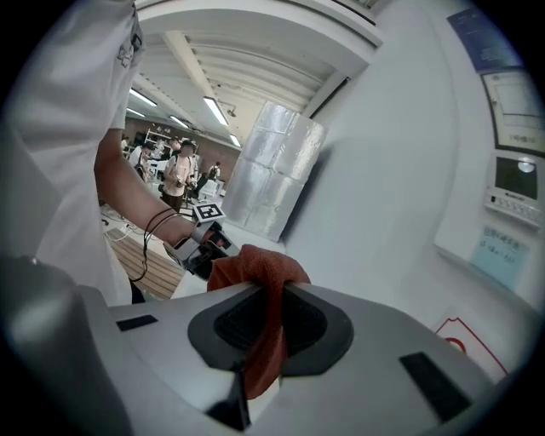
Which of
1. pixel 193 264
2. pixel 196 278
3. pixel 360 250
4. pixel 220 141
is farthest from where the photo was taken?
pixel 220 141

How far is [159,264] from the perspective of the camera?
116.7cm

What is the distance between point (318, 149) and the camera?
0.594 metres

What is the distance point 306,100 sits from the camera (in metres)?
1.471

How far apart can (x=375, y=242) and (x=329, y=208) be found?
9.77 inches

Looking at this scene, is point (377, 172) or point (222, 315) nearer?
point (222, 315)

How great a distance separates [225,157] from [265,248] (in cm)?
437.9

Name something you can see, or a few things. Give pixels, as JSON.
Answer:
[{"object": "red cloth", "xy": [258, 266]}]

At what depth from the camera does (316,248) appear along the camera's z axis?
464 millimetres

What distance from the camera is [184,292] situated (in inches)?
16.26

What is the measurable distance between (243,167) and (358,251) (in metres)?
0.582

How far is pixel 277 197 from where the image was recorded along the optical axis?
25.42 inches

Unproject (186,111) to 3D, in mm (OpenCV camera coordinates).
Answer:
(-2844, -3448, 3090)

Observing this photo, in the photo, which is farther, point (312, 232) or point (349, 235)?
point (312, 232)

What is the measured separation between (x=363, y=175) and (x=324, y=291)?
434mm

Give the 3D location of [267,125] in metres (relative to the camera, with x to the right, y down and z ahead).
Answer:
(-0.021, -0.448, 0.561)

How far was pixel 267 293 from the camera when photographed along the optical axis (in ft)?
0.291

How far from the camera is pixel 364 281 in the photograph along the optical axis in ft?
0.795
